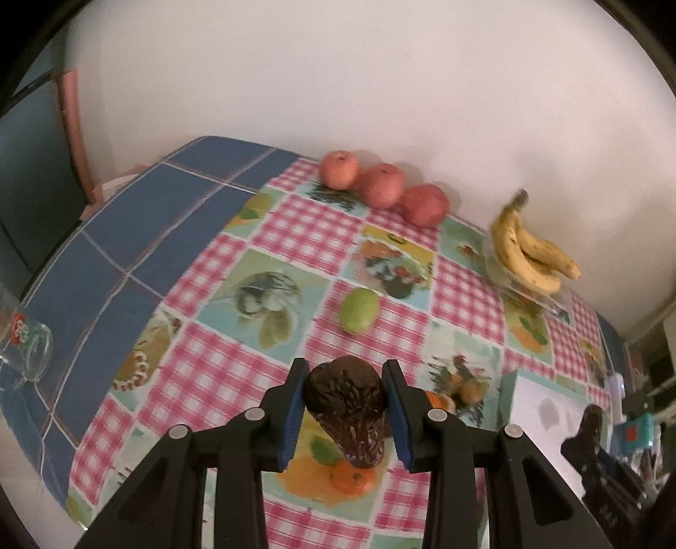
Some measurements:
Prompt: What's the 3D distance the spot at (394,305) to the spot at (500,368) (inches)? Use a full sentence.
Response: The spot at (394,305) and the spot at (500,368) are 6.6 inches apart.

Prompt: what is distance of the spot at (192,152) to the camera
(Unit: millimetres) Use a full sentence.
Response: Relative to the camera, the spot at (192,152) sits at a depth of 417 millimetres.

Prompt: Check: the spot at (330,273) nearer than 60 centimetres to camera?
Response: yes

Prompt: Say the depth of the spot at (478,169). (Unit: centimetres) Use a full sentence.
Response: Measured from the camera, the spot at (478,169) is 37.1 centimetres away.

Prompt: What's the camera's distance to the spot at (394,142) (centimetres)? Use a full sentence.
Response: The depth of the spot at (394,142) is 39.3 centimetres.

